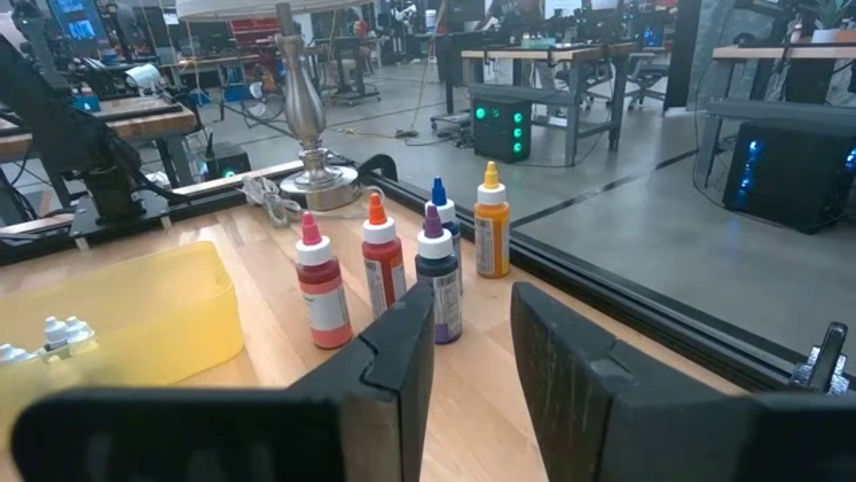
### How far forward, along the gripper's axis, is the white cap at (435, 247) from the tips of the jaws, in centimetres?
21.3

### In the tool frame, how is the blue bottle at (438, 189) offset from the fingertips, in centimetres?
0.1 to the right, 4.0 down, 29.3 forward

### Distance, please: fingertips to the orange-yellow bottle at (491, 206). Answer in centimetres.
32.7

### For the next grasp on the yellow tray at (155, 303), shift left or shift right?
left

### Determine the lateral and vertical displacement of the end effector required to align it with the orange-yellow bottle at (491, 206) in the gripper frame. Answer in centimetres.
5.4 to the right, 6.3 down

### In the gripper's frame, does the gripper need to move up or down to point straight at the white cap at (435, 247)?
down

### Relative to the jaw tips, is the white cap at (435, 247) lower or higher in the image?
Higher

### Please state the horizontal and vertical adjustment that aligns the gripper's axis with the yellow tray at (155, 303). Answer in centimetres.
28.2 to the left, 15.5 down

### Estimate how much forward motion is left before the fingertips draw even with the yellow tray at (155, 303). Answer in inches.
11.2

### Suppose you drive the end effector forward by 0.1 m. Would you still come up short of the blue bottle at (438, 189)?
Yep

